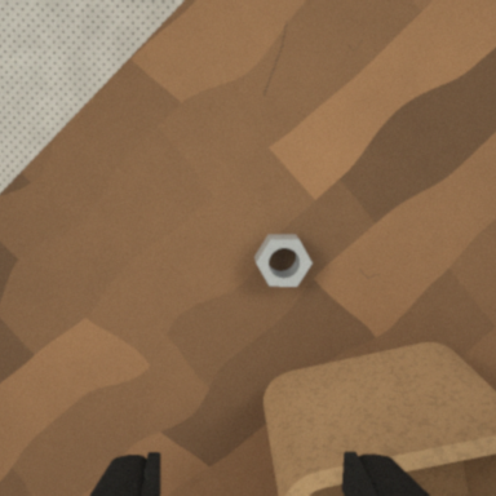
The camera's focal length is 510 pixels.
If you want to line up with the nut, is it a left or a right move?
Answer:
right
Please estimate how far the nut lies ahead of the gripper tips along its pointing axis.
Answer:
4.4 inches
Would the gripper have to move left or right to meet point (337, 107)?
Answer:
right
Tell me how to nudge the arm so it's aiming right at point (354, 124).
Answer:
right by 2.0 inches / up by 2.8 inches
How far must you still advance to be level with point (354, 124)?
Answer:
4.5 inches
